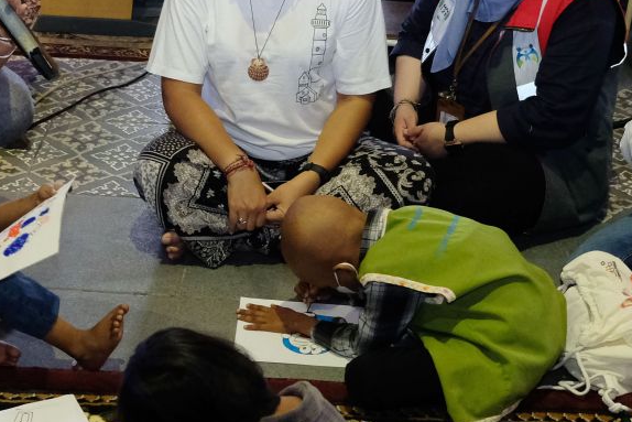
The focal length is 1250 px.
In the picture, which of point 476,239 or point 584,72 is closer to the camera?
point 476,239

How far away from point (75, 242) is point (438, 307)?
1.15 m

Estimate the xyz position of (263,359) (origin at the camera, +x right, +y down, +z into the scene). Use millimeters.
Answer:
(-119, 339, 2858)

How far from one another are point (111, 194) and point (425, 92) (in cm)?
94

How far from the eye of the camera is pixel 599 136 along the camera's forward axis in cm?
338

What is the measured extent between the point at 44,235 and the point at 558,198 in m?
1.44

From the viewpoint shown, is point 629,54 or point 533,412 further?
point 629,54

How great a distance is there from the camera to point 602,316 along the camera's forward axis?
2.76m

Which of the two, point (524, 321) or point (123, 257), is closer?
point (524, 321)

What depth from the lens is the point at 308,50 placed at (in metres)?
3.17

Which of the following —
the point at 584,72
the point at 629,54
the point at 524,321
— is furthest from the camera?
the point at 629,54

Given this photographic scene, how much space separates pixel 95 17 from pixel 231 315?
6.71 feet

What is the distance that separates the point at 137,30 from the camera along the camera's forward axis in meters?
4.69

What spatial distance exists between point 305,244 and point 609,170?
4.14 feet

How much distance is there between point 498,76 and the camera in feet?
10.8

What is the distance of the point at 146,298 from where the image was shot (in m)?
3.13

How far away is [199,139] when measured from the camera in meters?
3.15

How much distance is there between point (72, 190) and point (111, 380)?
3.32 feet

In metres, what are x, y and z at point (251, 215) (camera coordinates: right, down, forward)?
(-0.16, 0.01, 3.05)

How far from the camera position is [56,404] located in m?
2.65

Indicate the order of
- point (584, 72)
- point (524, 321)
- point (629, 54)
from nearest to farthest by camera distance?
point (524, 321), point (584, 72), point (629, 54)

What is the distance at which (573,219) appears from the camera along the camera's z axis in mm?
3417

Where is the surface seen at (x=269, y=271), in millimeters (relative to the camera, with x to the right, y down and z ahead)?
(-122, 158, 3270)
